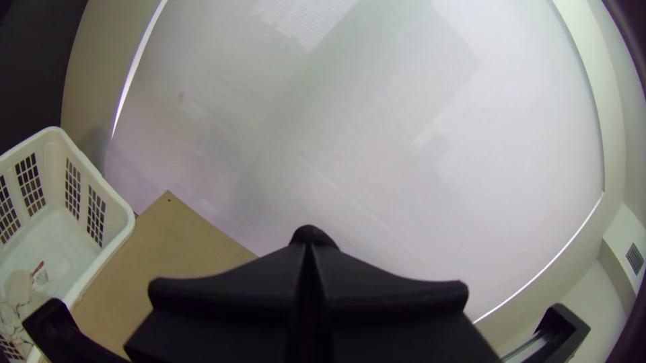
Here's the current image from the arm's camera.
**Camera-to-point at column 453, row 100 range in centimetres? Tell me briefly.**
45.7cm, roughly.

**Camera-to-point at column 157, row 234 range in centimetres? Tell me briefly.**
42.0cm, roughly.

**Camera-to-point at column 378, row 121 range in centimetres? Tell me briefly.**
51.4cm, roughly.

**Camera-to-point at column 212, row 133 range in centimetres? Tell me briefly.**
57.8cm, roughly.

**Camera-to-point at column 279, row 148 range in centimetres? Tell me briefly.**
57.7cm, roughly.

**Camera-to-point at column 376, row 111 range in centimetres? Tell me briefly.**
50.4cm, roughly.

